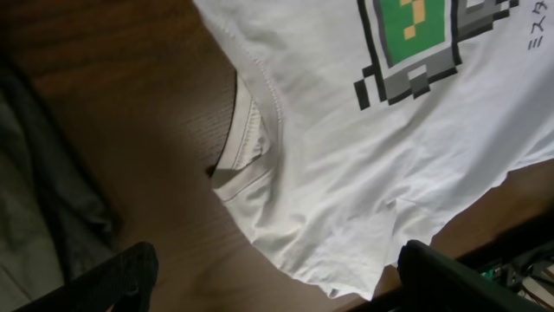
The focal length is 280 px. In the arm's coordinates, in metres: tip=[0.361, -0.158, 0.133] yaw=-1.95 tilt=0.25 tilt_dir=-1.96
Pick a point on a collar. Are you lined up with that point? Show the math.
Collar: pixel (251, 138)
Spot straight below the gripper: (232, 120)
Gap right in the image ≈ 0.014 m
Gap up in the image ≈ -0.017 m
Image right, in the arm's axes = (cos(yaw), sin(yaw)) = (cos(-1.95), sin(-1.95)) = (-0.370, -0.929)
Image up, in the arm's axes = (-sin(yaw), cos(yaw)) = (0.929, -0.370)
Move = gap right × image right + gap up × image up = 0.014 × (-0.370, -0.929) + (-0.017) × (0.929, -0.370) = (-0.021, -0.007) m
New position = tip + move = (0.361, -0.158) + (-0.021, -0.007) = (0.340, -0.165) m
Distance to move = √((-0.021)² + (-0.007)²) = 0.022 m
Lined up (within 0.02 m)? 0.022 ≥ 0.02, so no
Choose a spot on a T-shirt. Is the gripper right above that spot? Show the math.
T-shirt: pixel (347, 173)
Spot straight below the gripper: (232, 120)
Gap right in the image ≈ 0.107 m
Gap up in the image ≈ -0.062 m
Image right, in the arm's axes = (cos(yaw), sin(yaw)) = (cos(-1.95), sin(-1.95)) = (-0.370, -0.929)
Image up, in the arm's axes = (-sin(yaw), cos(yaw)) = (0.929, -0.370)
Move = gap right × image right + gap up × image up = 0.107 × (-0.370, -0.929) + (-0.062) × (0.929, -0.370) = (-0.097, -0.076) m
New position = tip + move = (0.361, -0.158) + (-0.097, -0.076) = (0.264, -0.234) m
Distance to move = √((-0.097)² + (-0.076)²) = 0.123 m
Lined up (within 0.02 m)? 0.123 ≥ 0.02, so no
